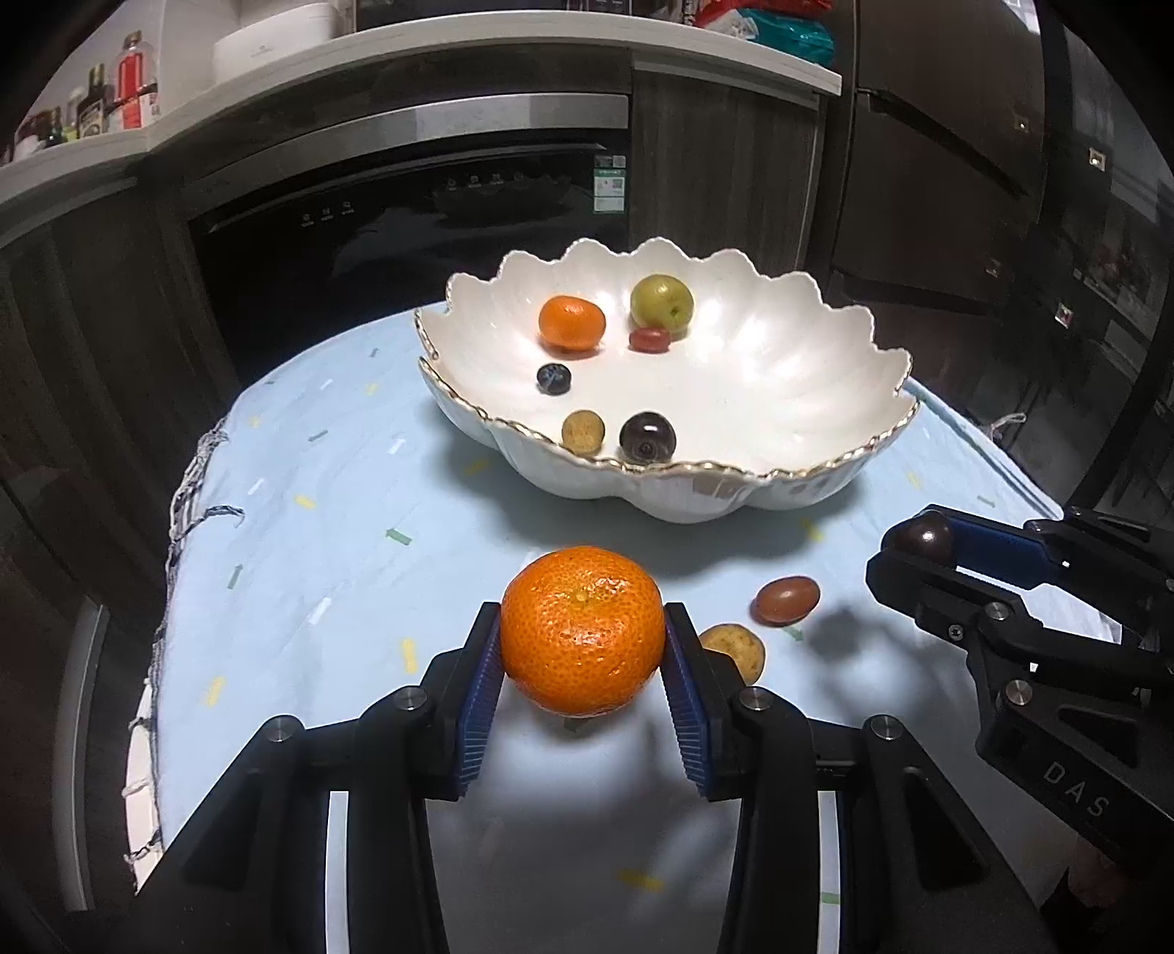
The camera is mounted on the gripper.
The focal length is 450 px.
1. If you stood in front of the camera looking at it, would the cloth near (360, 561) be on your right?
Yes.
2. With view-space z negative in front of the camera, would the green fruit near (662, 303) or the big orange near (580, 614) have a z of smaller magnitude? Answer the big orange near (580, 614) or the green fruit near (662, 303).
The big orange.
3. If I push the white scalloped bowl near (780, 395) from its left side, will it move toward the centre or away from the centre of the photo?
Away from the centre.
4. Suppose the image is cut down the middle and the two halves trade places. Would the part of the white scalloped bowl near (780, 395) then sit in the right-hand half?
No.
